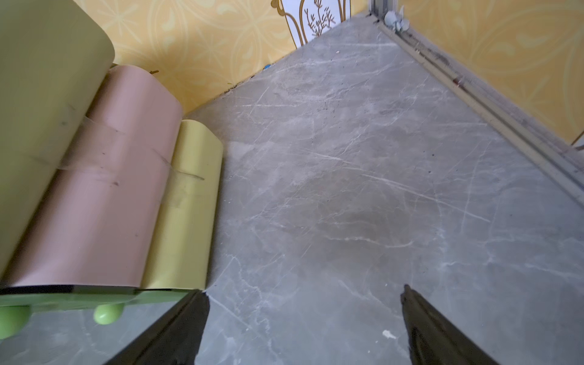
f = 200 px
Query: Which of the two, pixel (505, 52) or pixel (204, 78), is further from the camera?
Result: That would be pixel (204, 78).
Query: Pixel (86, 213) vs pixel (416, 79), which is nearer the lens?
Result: Pixel (86, 213) is closer.
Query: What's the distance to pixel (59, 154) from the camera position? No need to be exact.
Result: That's 14 centimetres.
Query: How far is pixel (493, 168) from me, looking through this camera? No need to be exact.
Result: It's about 20 centimetres away.
